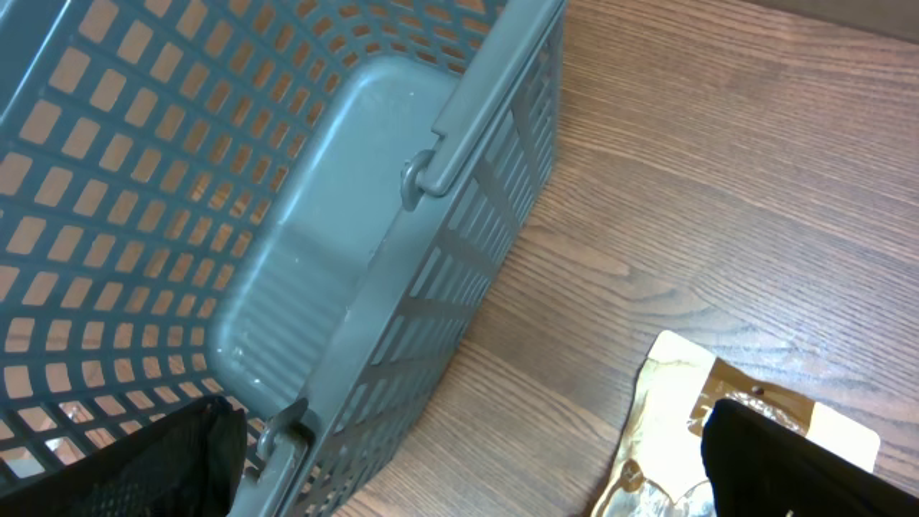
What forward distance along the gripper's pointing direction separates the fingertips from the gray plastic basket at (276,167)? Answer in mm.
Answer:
365
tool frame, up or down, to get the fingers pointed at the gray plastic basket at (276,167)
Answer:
down
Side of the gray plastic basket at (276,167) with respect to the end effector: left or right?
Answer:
left
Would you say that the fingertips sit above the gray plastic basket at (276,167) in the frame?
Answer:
no
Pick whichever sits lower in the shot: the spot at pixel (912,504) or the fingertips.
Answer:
the spot at pixel (912,504)
